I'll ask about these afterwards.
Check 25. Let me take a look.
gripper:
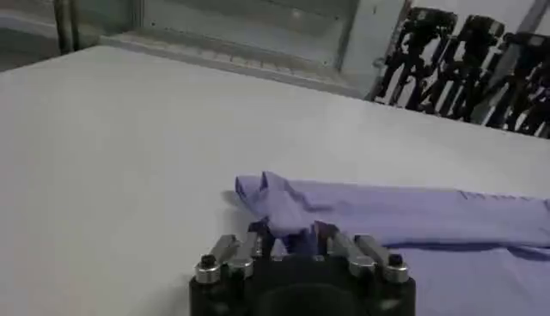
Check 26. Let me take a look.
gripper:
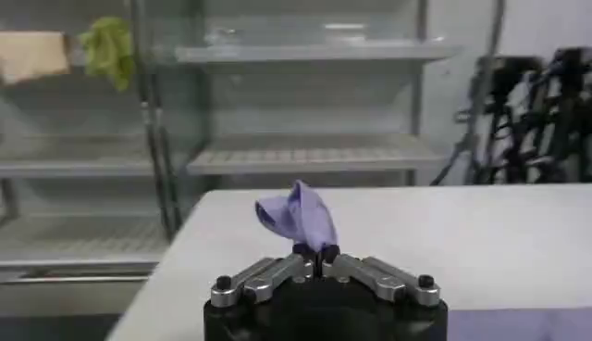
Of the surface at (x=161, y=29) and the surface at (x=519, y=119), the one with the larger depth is the surface at (x=519, y=119).
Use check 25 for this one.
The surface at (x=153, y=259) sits 24 centimeters from the camera.
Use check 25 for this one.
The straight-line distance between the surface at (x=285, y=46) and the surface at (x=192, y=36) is 42 centimeters.
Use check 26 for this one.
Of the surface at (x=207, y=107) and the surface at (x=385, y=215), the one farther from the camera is the surface at (x=207, y=107).
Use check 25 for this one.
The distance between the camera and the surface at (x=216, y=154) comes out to 39 centimeters.
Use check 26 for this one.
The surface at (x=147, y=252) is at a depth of 119 centimeters.
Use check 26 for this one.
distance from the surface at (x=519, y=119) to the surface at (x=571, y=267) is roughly 81 centimeters
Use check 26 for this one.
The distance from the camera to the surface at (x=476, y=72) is 129 centimeters.
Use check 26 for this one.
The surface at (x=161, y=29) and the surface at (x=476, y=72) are 123 centimeters apart.
